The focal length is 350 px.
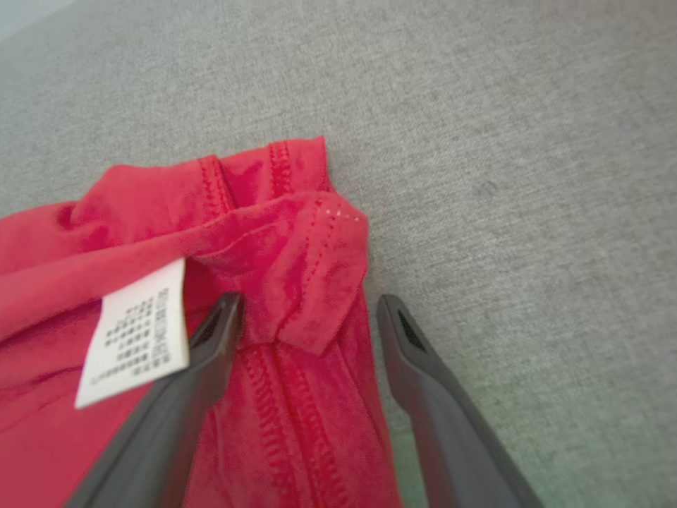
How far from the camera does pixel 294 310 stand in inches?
3.64

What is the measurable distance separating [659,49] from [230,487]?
0.604 feet

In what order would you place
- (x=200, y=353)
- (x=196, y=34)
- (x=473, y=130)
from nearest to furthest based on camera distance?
(x=200, y=353) < (x=473, y=130) < (x=196, y=34)

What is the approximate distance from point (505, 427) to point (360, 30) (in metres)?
0.145

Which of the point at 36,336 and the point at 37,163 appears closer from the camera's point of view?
the point at 36,336

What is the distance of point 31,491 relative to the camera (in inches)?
3.49

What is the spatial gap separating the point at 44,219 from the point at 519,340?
0.151 m

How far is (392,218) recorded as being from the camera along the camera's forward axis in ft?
0.347

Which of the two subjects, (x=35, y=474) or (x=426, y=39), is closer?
(x=35, y=474)

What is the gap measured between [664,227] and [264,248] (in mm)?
107

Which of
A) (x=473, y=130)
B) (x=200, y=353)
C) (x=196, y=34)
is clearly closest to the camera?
(x=200, y=353)

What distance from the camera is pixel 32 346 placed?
9.8 cm

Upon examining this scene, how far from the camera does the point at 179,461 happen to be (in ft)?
0.204

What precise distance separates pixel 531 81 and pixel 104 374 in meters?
0.149

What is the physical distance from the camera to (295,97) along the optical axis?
0.130 metres

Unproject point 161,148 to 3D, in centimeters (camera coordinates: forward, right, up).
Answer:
(13.4, -7.1, 4.2)

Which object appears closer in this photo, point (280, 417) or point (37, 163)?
point (280, 417)

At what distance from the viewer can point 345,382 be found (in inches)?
3.50

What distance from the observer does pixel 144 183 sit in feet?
0.341

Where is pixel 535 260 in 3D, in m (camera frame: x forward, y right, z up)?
(0.096, 0.053, -0.002)

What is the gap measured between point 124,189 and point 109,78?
0.102m

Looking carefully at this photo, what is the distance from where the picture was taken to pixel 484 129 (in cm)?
11.2

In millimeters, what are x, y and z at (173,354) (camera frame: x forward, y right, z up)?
(71, -35, -22)
